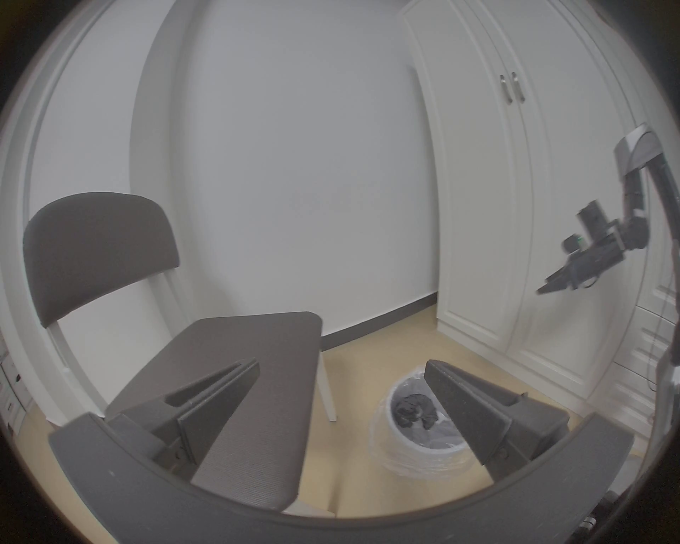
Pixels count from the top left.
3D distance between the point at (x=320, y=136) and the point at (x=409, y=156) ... 48.8 centimetres.
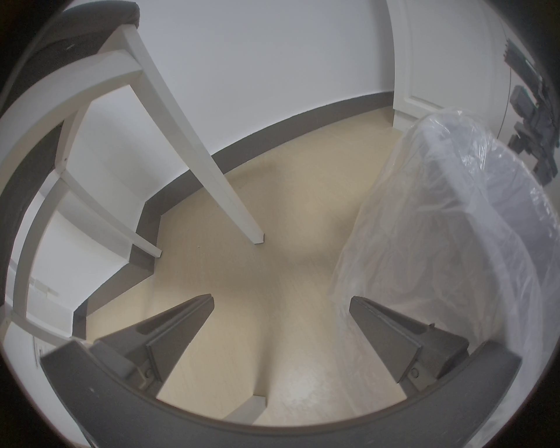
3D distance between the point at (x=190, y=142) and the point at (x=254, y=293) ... 27.6 centimetres.
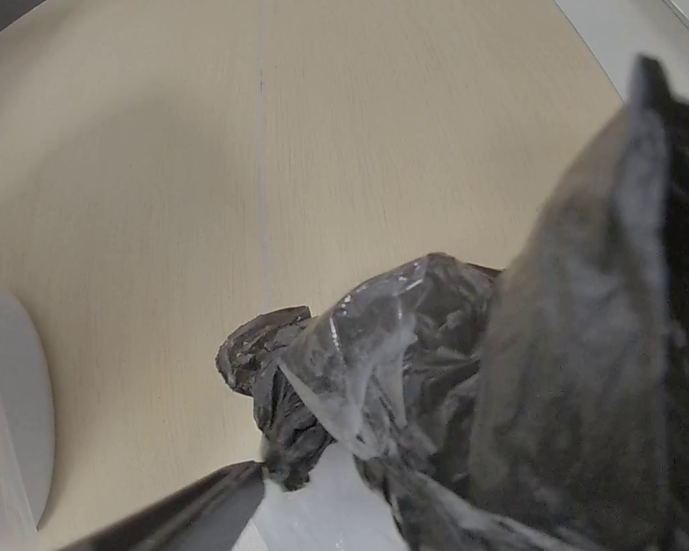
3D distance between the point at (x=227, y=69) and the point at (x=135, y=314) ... 18.6 centimetres.
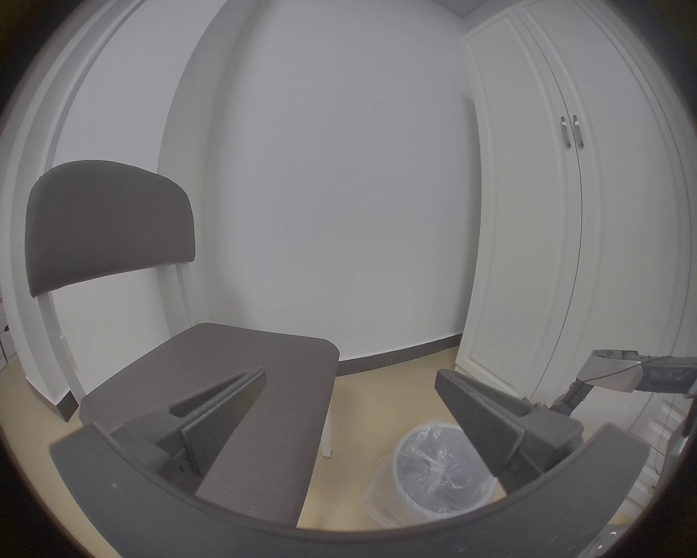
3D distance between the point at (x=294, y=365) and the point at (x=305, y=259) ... 45.8 centimetres.
